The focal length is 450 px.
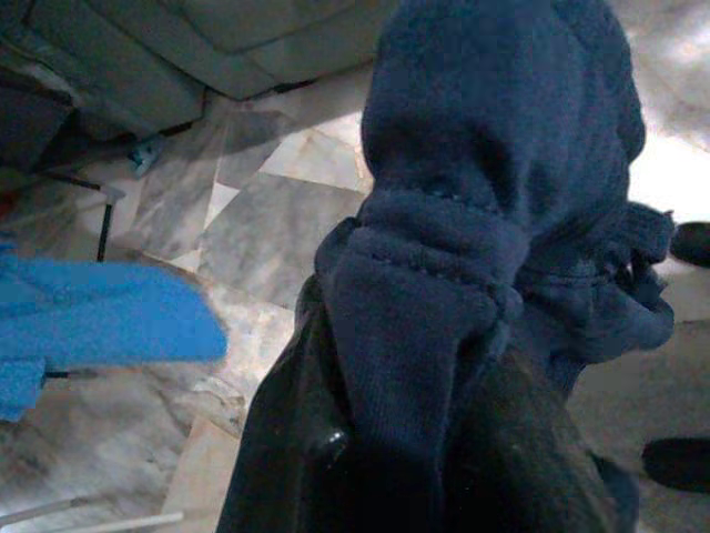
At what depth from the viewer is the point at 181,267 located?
1168 mm

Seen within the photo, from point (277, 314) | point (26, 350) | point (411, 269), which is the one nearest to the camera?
point (411, 269)

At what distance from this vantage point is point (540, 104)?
6.6 cm

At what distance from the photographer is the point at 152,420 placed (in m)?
1.087

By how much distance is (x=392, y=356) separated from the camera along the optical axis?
2.29 inches

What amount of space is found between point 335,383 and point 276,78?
3.594 feet

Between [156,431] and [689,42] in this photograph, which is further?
[156,431]

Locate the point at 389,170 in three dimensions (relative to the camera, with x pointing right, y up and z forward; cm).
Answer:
(0.5, 1.5, 7.0)

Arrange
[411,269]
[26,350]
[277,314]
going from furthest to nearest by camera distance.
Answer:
[277,314]
[26,350]
[411,269]

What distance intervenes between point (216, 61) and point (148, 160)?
46.0cm

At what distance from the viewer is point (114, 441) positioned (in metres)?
1.125

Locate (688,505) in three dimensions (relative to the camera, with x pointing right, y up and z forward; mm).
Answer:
(464, -336, 632)

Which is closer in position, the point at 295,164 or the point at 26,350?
the point at 26,350

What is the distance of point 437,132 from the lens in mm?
65

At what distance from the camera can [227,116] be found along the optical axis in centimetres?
122.2

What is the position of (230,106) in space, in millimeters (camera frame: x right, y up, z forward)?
(-350, 438, 1229)

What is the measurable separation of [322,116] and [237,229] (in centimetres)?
34.3

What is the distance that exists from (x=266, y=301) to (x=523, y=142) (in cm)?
99.4

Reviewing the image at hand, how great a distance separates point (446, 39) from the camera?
63mm

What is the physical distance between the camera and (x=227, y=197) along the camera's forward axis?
45.39 inches

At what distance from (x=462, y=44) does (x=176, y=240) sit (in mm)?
1241

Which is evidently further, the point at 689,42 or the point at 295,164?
the point at 295,164

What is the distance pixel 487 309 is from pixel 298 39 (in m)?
0.974
